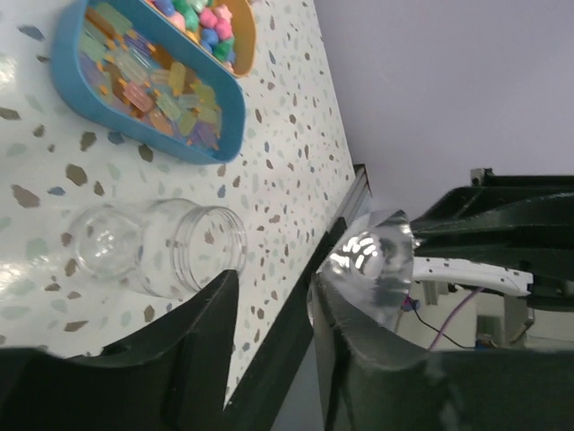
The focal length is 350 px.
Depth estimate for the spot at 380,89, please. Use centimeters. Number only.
74.5
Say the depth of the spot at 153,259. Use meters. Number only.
0.226
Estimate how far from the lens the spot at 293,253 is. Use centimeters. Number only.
58.0
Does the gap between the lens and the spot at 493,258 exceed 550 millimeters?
no
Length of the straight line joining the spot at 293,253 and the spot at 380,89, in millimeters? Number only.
416
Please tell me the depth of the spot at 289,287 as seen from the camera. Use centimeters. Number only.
56.8
